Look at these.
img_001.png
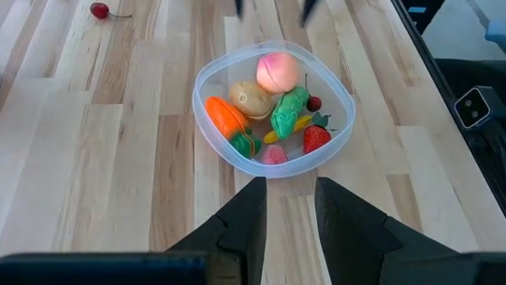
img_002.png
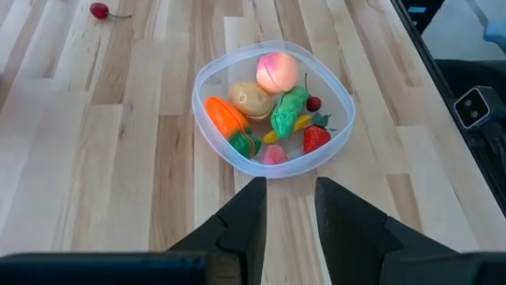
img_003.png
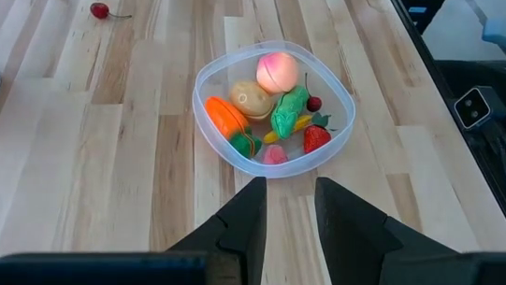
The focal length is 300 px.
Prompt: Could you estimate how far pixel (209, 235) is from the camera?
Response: From the lens, pixel (209, 235) is about 6.5 centimeters away.

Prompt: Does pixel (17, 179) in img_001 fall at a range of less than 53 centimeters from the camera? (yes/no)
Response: yes

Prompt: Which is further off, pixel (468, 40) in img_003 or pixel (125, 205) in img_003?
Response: Given pixel (468, 40) in img_003 and pixel (125, 205) in img_003, the farther one from the lens is pixel (468, 40) in img_003.

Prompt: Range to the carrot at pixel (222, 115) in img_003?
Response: In camera coordinates, the carrot at pixel (222, 115) in img_003 has a depth of 33.9 centimeters.

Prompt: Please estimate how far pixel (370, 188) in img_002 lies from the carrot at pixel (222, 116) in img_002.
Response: Pixel (370, 188) in img_002 and the carrot at pixel (222, 116) in img_002 are 19.4 centimeters apart.

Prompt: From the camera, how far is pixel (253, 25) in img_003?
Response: In camera coordinates, pixel (253, 25) in img_003 has a depth of 49.4 centimeters.

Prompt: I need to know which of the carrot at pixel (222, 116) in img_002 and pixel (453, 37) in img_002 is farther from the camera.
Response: Of the carrot at pixel (222, 116) in img_002 and pixel (453, 37) in img_002, the one farther from the camera is pixel (453, 37) in img_002.

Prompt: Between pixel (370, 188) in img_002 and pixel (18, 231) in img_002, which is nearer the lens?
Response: For pixel (18, 231) in img_002 versus pixel (370, 188) in img_002, closer to the camera is pixel (18, 231) in img_002.

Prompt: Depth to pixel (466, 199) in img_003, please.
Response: Along the camera's viewing axis, pixel (466, 199) in img_003 is 35.6 centimeters out.

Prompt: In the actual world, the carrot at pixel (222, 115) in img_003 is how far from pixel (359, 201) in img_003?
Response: The distance from the carrot at pixel (222, 115) in img_003 to pixel (359, 201) in img_003 is 26.7 centimeters.

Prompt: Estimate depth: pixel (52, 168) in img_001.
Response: The distance between the lens and pixel (52, 168) in img_001 is 33.5 centimeters.

